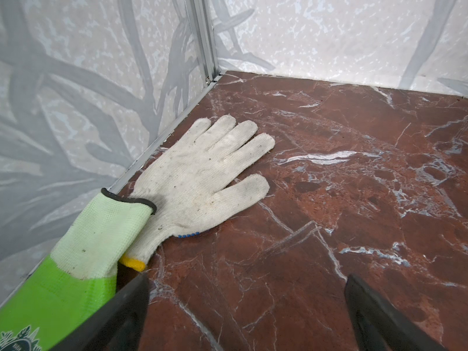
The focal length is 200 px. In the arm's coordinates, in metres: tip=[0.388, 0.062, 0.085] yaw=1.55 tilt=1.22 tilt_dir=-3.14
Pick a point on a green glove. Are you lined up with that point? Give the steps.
Green glove: at (70, 285)
Going straight down, the gripper lands at: (252, 319)
Gap right in the picture: about -0.143 m
Gap up in the picture: about 0.021 m
Picture right, in the arm's axes = (cos(yaw), sin(yaw)) = (cos(1.55), sin(1.55)) = (0.021, 1.000)
Picture up, in the arm's axes = (-sin(yaw), cos(yaw)) = (-1.000, 0.021)
Move = gap right * picture right + gap up * picture up = -0.143 * (0.021, 1.000) + 0.021 * (-1.000, 0.021) = (-0.024, -0.143) m
Goal = tip + move = (0.388, 0.062) + (-0.024, -0.143) = (0.364, -0.081) m
Length of the move = sqrt((-0.024)^2 + (-0.143)^2) = 0.145 m
Lined up (within 0.02 m)? 0.145 >= 0.02, so no
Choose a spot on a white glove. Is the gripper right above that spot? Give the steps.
White glove: at (184, 182)
Going straight down, the gripper lands at: (252, 319)
Gap right in the picture: about -0.073 m
Gap up in the picture: about 0.121 m
Picture right, in the arm's axes = (cos(yaw), sin(yaw)) = (cos(1.55), sin(1.55)) = (0.021, 1.000)
Picture up, in the arm's axes = (-sin(yaw), cos(yaw)) = (-1.000, 0.021)
Move = gap right * picture right + gap up * picture up = -0.073 * (0.021, 1.000) + 0.121 * (-1.000, 0.021) = (-0.123, -0.070) m
Goal = tip + move = (0.388, 0.062) + (-0.123, -0.070) = (0.265, -0.008) m
Length of the move = sqrt((-0.123)^2 + (-0.070)^2) = 0.142 m
Lined up (within 0.02 m)? 0.142 >= 0.02, so no
